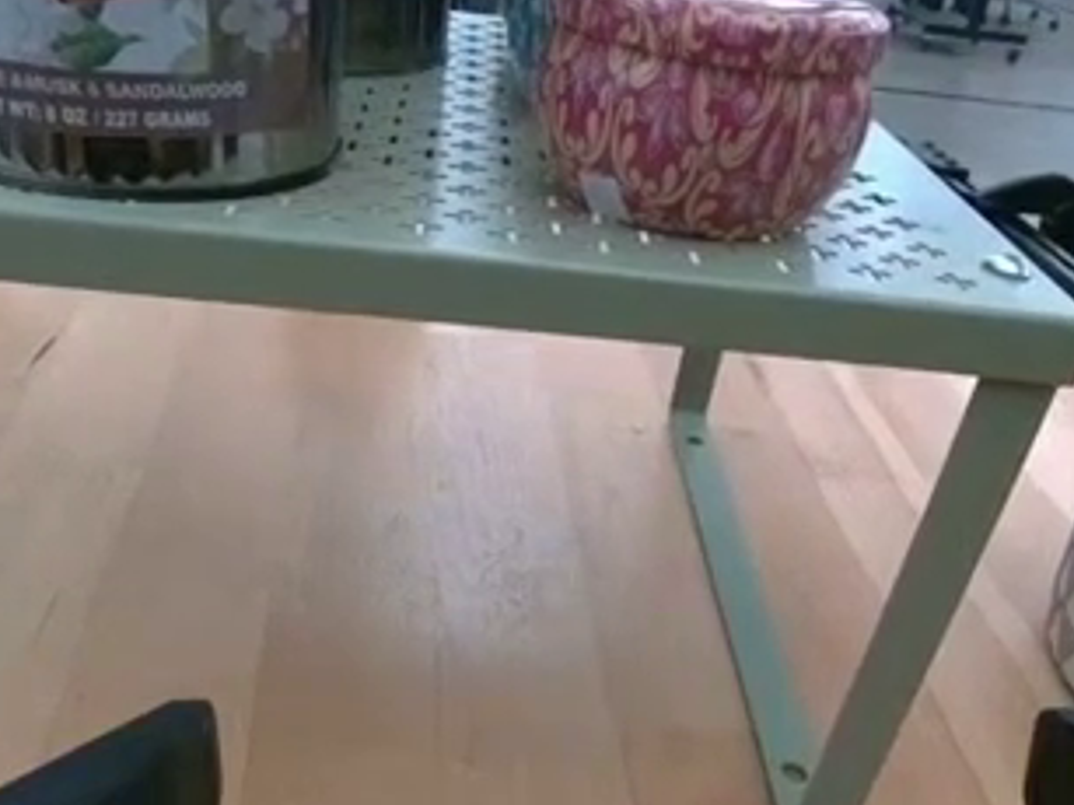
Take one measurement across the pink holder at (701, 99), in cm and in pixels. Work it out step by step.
Physical size ≈ 5.7 cm
Edge pixels: (543, 76), (864, 124)
Size in pixels = √((864 − 543)² + (124 − 76)²) = 325 px
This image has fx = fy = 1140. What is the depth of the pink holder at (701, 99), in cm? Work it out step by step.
Distance from the camera = focal length × physical size ÷ size in pixels = 1140 × 5.7 ÷ 325 = 20.0 cm
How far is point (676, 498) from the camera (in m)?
0.393
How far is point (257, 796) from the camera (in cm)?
26.0
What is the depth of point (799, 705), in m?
0.308
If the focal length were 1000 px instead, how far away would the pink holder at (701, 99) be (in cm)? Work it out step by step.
Distance from the camera = focal length × physical size ÷ size in pixels = 1000 × 5.7 ÷ 325 = 17.5 cm
